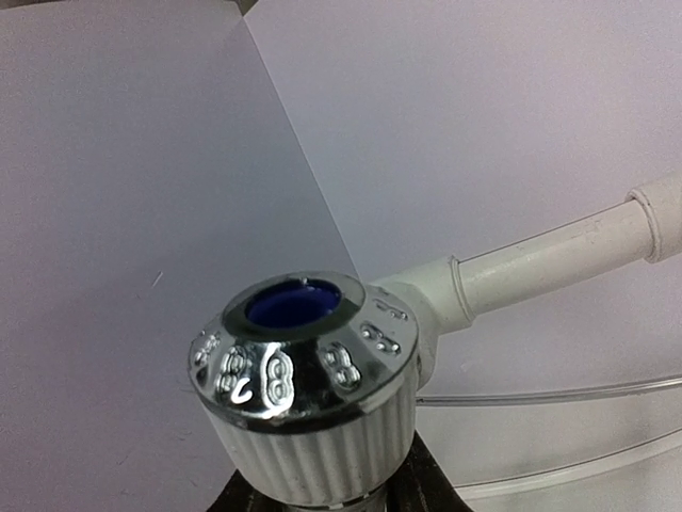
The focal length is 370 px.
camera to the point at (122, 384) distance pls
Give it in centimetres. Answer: Approximately 39.4 centimetres.
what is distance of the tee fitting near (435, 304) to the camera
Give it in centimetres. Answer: That's 15.8 centimetres.
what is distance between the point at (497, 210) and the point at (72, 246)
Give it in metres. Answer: approx 0.602 metres
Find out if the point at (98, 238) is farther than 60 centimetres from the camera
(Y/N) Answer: N
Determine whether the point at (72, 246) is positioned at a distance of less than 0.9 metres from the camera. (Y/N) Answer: Y
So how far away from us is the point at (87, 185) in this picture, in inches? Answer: Close to 16.2 inches.
